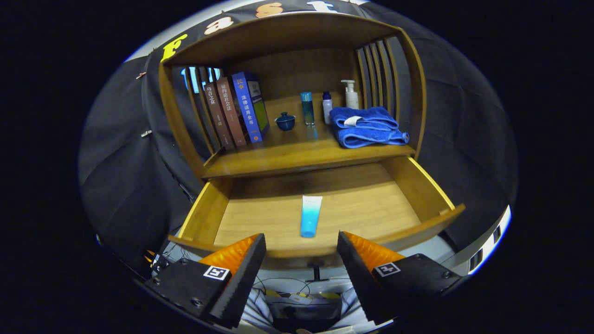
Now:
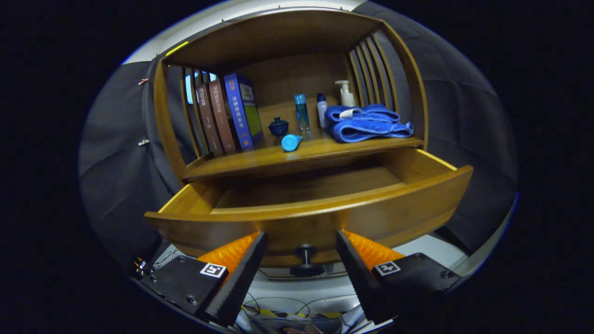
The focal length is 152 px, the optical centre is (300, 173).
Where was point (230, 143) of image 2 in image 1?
[241, 138]
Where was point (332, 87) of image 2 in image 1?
[338, 84]
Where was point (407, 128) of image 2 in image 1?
[403, 137]
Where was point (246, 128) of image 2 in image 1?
[256, 125]
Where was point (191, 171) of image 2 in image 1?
[208, 170]
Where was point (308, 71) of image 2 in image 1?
[315, 66]
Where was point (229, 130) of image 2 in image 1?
[239, 126]
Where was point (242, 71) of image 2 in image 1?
[248, 64]
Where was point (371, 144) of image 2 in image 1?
[369, 152]
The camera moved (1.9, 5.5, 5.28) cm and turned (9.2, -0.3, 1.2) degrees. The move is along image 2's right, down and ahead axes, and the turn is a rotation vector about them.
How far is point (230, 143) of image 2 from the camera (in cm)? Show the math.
Match in image 1: (241, 138)
Lens distortion: too large to triangulate
Depth ~ 41.8 cm
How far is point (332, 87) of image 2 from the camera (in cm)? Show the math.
Match in image 1: (338, 84)
Lens distortion: too large to triangulate
Depth ~ 49.2 cm
